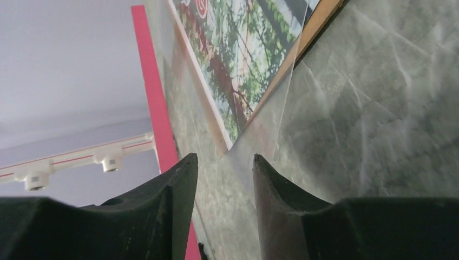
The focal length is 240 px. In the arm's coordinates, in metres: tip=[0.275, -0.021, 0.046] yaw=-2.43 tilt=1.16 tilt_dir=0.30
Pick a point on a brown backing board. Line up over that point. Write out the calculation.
Brown backing board: pixel (308, 37)
Where the gripper would land: (275, 144)
Offset right in the picture ≈ 0.024 m
Offset up in the picture ≈ 0.073 m
Picture right, in the arm's axes = (cos(yaw), sin(yaw)) = (cos(-2.43), sin(-2.43)) = (-0.757, -0.653)
Picture up, in the arm's axes = (-sin(yaw), cos(yaw)) = (0.653, -0.757)
Move = offset right × picture right + offset up × picture up = 0.024 × (-0.757, -0.653) + 0.073 × (0.653, -0.757) = (0.030, -0.071) m
New position = tip + move = (0.275, -0.021) + (0.030, -0.071) = (0.305, -0.092) m
Length of the move = √(0.030² + (-0.071)²) = 0.077 m
Lined up already (within 0.02 m)? 0.077 ≥ 0.02, so no
